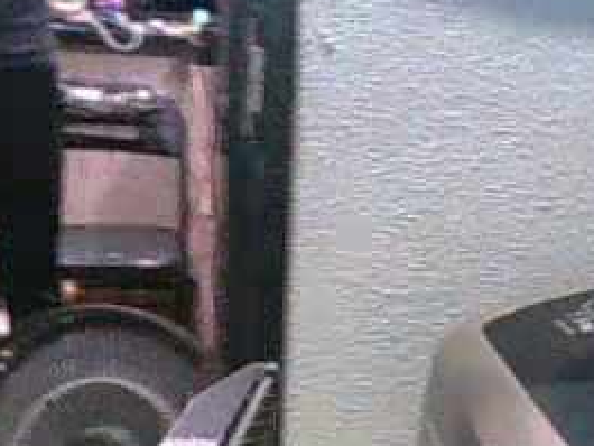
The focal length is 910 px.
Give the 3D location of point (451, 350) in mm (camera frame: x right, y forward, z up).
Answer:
(73, 421, -61)

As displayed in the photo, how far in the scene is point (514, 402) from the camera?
34.7cm

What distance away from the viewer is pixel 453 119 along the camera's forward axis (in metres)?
0.546

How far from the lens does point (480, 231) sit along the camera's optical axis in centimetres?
56.8

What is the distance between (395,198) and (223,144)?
109mm

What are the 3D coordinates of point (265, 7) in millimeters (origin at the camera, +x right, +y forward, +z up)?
(-17, 513, 118)

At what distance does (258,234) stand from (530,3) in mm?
212

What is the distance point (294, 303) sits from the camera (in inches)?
22.23

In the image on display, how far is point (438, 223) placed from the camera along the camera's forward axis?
56.3cm

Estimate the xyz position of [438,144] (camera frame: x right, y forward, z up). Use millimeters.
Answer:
(86, 549, 47)

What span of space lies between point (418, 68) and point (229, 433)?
1.525 feet

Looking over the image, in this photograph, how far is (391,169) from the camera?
549 mm

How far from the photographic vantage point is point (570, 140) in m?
0.561

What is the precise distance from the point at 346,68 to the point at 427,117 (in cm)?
5.8

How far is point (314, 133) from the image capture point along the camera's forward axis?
0.536 m

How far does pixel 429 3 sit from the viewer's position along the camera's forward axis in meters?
0.525

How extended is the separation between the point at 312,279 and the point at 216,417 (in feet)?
1.535

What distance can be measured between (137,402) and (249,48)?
0.526 metres
